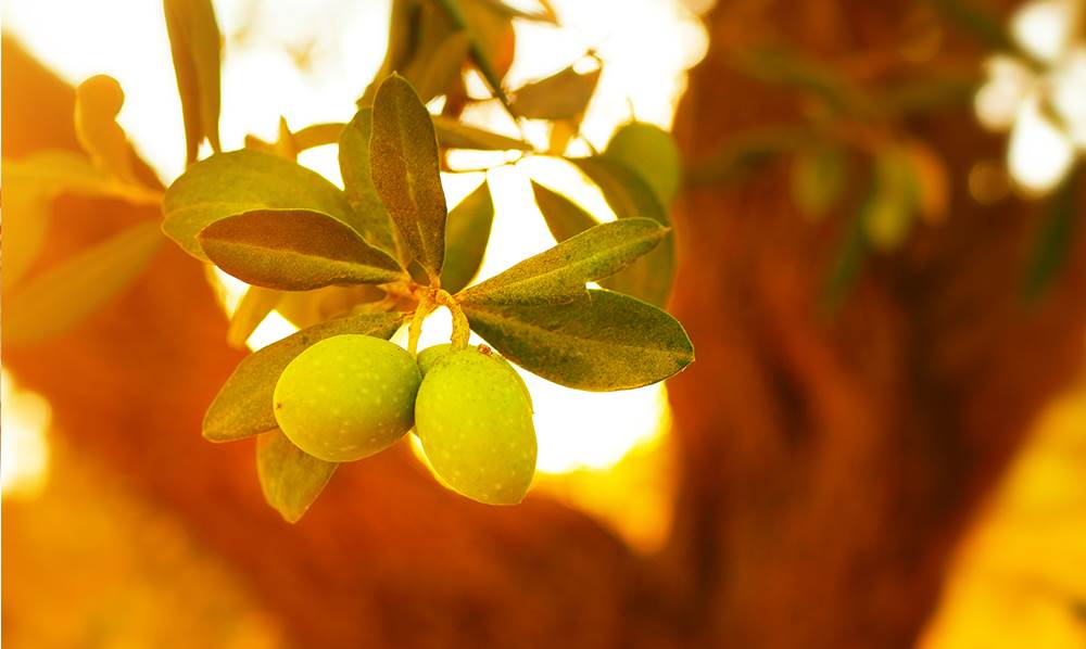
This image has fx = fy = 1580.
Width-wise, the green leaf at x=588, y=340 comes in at 14 mm.
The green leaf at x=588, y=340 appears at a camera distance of 233 mm.
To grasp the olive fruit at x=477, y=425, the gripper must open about 16 mm.
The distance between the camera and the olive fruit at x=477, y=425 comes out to 215 mm.
